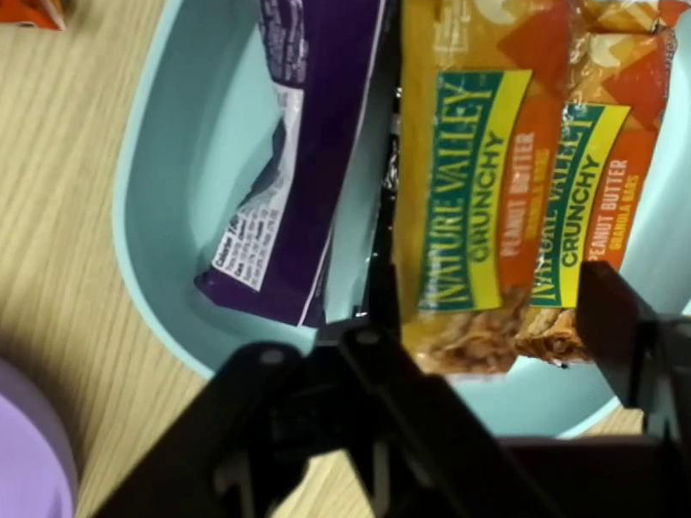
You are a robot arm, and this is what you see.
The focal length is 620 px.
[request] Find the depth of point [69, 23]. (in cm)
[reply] 20.3cm
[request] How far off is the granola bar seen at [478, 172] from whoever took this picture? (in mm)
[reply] 156mm
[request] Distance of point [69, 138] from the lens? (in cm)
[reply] 21.7cm
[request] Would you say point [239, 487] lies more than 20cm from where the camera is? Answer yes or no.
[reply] no
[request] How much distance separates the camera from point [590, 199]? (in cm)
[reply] 18.7cm
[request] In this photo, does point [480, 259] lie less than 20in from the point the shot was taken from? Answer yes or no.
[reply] yes
